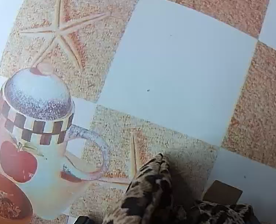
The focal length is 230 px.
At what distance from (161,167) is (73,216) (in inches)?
2.37

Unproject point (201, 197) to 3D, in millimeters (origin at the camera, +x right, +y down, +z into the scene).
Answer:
(35, 46, 113)

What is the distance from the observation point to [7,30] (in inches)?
4.52

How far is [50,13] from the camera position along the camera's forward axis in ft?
0.374

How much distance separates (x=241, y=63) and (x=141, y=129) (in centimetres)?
6.4

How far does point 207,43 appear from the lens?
11.2cm

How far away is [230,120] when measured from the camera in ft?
0.369

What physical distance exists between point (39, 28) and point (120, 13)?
4.5cm

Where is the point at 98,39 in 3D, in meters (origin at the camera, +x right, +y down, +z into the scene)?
(-0.021, -0.038, 0.114)

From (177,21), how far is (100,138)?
0.073 meters

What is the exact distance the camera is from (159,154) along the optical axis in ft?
0.369

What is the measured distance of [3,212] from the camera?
0.383 ft

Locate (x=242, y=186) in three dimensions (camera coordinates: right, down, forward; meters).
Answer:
(0.059, 0.040, 0.112)

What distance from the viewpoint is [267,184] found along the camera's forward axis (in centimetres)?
11.2

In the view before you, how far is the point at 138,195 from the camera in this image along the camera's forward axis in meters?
0.087

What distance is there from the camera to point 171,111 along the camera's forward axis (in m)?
0.113

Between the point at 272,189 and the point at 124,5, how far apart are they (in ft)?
0.443

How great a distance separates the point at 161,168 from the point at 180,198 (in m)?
0.027
